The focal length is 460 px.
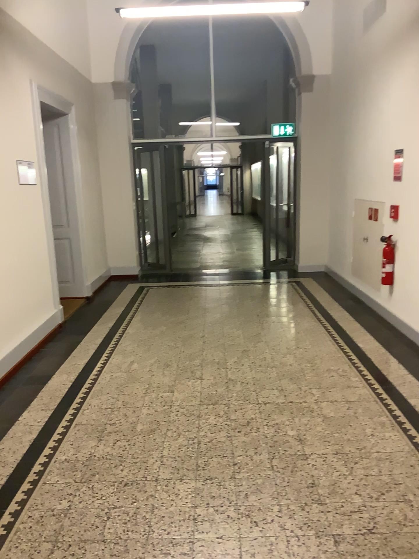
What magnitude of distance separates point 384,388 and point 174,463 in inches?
65.1

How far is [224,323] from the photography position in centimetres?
491

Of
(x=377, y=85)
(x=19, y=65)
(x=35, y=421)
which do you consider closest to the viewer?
(x=35, y=421)

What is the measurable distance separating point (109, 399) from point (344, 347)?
2093mm

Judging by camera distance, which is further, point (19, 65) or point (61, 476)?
point (19, 65)

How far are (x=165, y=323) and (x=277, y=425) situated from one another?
2.31m

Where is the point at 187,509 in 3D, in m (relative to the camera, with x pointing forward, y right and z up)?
(2.18, -0.10, -1.11)

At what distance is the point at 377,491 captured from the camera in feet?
7.39

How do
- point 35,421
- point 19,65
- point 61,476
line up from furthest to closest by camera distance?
point 19,65, point 35,421, point 61,476

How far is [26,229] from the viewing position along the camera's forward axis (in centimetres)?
426

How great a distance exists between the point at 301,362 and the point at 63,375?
1928mm

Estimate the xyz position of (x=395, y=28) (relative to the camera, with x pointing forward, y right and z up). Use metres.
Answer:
(4.40, 1.77, 2.33)

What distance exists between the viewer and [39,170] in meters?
4.52

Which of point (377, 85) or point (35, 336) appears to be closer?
point (35, 336)

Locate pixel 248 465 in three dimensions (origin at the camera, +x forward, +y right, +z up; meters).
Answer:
(2.49, 0.22, -1.03)

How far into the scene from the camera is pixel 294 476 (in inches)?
93.9

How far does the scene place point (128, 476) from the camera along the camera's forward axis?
7.93 feet

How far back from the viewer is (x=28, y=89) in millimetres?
4344

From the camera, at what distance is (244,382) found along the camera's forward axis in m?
3.51

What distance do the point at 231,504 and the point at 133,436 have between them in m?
0.83

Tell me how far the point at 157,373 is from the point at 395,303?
2.58 m

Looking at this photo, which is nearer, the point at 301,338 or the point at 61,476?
the point at 61,476

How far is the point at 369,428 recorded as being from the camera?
9.23 ft
